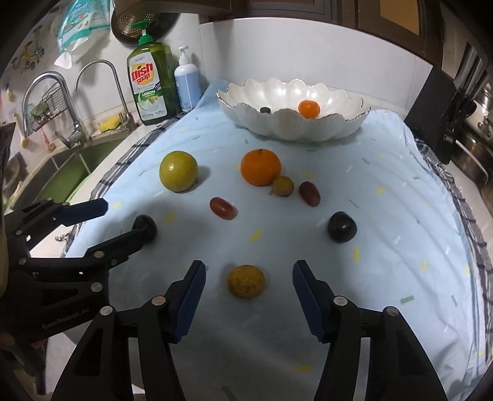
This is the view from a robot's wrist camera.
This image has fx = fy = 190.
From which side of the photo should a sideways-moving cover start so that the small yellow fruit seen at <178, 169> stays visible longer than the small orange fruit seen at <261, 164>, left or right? right
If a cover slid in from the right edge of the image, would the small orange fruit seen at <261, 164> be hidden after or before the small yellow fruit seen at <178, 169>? before
